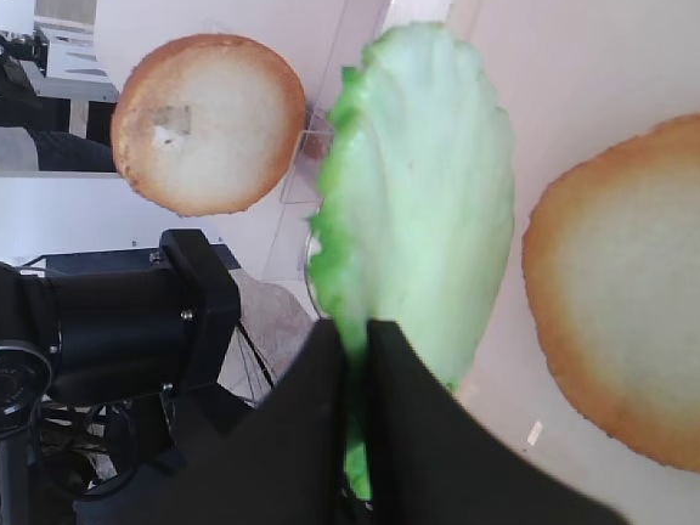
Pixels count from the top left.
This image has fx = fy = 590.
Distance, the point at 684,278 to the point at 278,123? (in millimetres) 205 mm
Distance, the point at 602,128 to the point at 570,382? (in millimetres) 83 mm
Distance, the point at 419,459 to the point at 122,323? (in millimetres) 386 mm
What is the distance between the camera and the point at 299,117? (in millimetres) 308 mm
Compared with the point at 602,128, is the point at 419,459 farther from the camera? no
